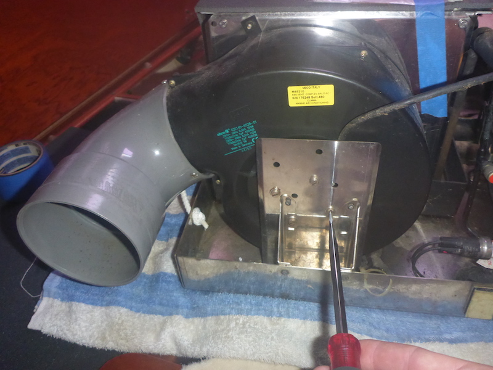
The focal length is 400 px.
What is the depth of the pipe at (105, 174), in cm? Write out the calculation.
Edge pixels: (168, 84), (29, 250)
Physical size ≈ 21.7 cm
Apparent size = √((168 − 29)² + (250 − 84)²) = 217 px
Distance from the camera = focal length × physical size ÷ apparent size = 400 × 21.7 ÷ 217 = 40.0 cm
